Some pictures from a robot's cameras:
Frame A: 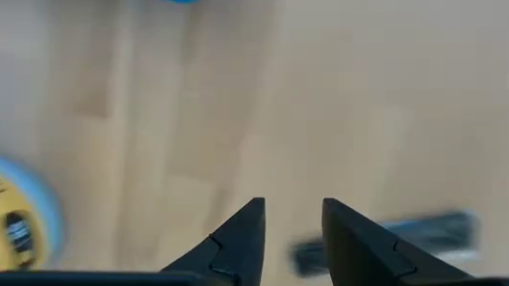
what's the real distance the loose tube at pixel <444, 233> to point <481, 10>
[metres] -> Estimated: 0.139 m.
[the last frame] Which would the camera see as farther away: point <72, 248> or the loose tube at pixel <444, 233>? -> The farther one is point <72, 248>.
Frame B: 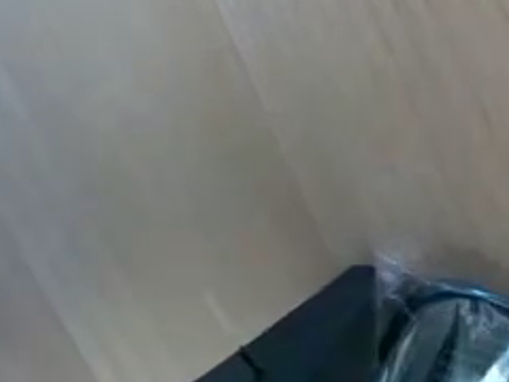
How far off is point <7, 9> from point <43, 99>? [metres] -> Straight line: 0.012 m.
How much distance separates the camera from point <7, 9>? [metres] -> 0.099 m, roughly.
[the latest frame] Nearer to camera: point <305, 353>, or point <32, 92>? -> Point <305, 353>, by the look of it.
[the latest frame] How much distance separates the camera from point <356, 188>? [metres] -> Maybe 0.096 m.
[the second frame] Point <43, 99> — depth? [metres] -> Looks like 0.103 m.
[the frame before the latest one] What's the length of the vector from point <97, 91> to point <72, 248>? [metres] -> approx 0.123 m
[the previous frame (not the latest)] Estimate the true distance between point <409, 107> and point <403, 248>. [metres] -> Approximately 0.145 m.
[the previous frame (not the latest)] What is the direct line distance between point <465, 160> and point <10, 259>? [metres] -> Just about 0.286 m.
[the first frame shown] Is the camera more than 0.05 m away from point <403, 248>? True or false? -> true
